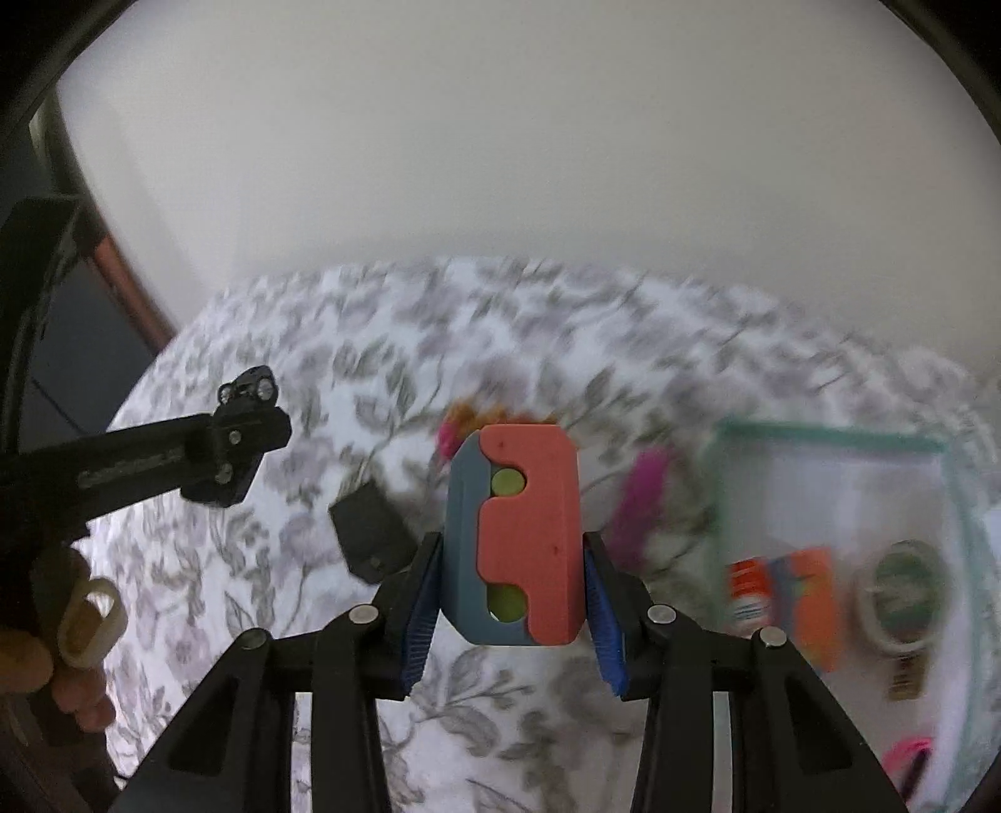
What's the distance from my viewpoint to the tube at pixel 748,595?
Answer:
Its depth is about 15.0 cm.
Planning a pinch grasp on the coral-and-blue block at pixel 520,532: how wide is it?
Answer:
4.1 cm, roughly.
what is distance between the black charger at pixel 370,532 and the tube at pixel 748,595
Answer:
Best guess: 20.1 cm.
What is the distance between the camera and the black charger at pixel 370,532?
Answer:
Maybe 20.0 cm.
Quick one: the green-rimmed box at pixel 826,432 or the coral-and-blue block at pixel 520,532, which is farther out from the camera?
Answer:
That would be the green-rimmed box.
